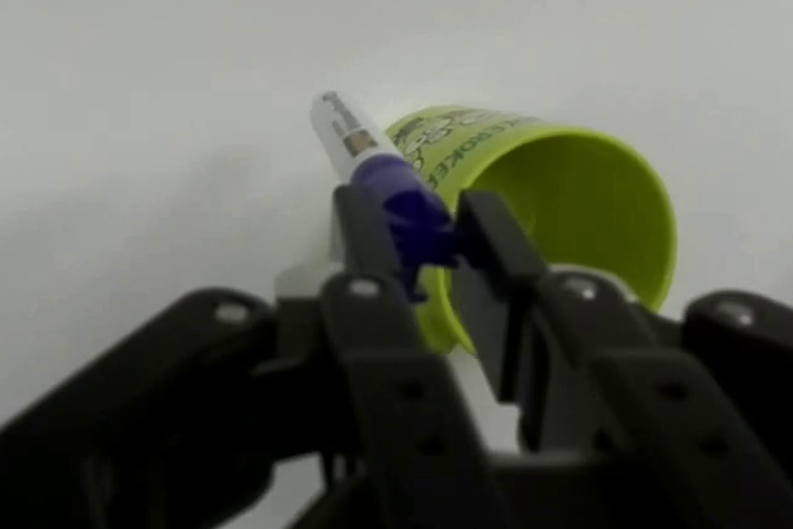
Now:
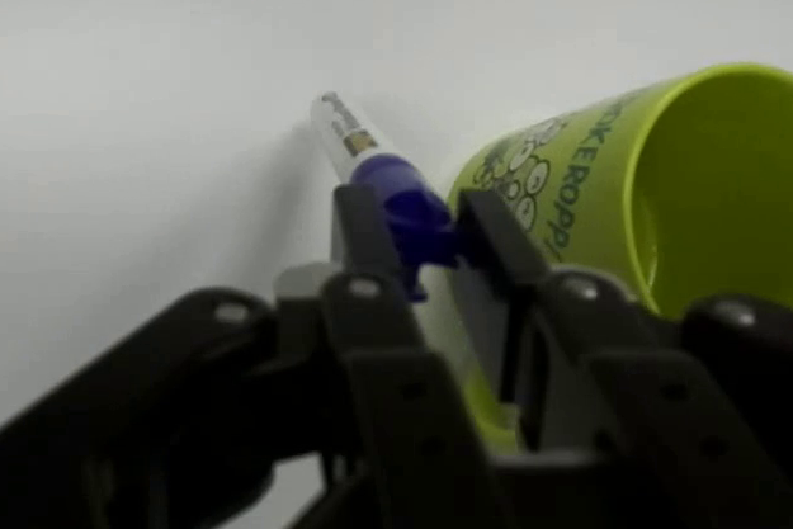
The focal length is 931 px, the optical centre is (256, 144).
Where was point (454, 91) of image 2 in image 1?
[395, 62]
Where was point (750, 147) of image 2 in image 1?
[601, 175]
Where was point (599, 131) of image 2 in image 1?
[461, 150]
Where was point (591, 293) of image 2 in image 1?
on the gripper
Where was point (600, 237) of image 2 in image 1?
hidden
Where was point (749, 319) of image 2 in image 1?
on the gripper
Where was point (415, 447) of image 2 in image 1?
on the gripper
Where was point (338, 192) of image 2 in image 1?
on the gripper
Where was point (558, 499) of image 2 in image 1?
on the gripper
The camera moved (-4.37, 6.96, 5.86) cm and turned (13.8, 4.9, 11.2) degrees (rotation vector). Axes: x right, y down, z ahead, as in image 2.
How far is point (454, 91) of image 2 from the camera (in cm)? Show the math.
Match in image 1: (395, 62)
Lens distortion: small
Without the rotation = (395, 62) rotated by (-13.8, -4.9, -11.2) degrees = (319, 268)
Shift in y = 268 − 91 = 177 px
Pixels from centre = 268 − 144 = 124 px
Depth = (focal length × move down − pixels from centre × move ahead) ÷ shift = (931 × 6.96 − 124 × 5.86) ÷ 177 = (6479.76 − 726.64) ÷ 177 = 5753.12 ÷ 177 = 32.5 cm
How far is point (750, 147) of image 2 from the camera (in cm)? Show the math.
Match in image 1: (601, 175)
Lens distortion: small
Without the rotation = (601, 175) rotated by (-13.8, -4.9, -11.2) degrees = (543, 339)
Shift in x = 543 − 750 = -207 px
Pixels from centre = 543 − 256 = 287 px
Depth = (focal length × move right − pixels from centre × move ahead) ÷ shift = (931 × (-4.37) − 287 × 5.86) ÷ (-207) = (-4068.47 − 1681.82) ÷ (-207) = -5750.29 ÷ (-207) = 27.8 cm
